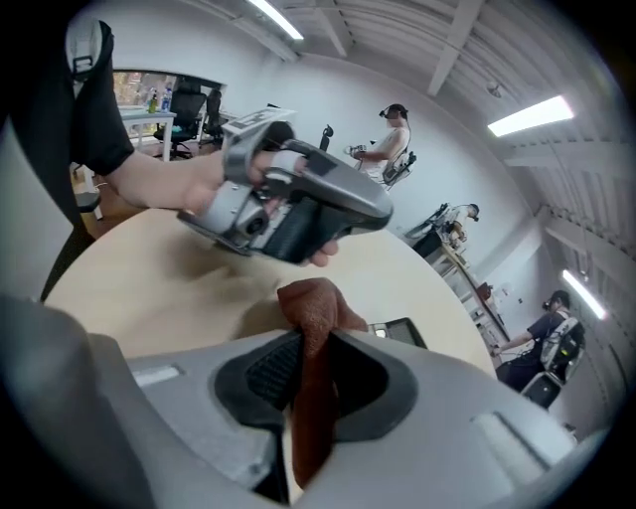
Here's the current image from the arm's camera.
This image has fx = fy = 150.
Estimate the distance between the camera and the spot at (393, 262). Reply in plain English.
The camera is 0.38m from the spot at (393, 262).
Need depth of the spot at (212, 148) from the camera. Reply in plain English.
It's 2.34m away.
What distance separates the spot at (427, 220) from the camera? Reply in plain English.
Approximately 2.15m.
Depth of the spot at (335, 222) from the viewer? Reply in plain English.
It's 0.13m away.
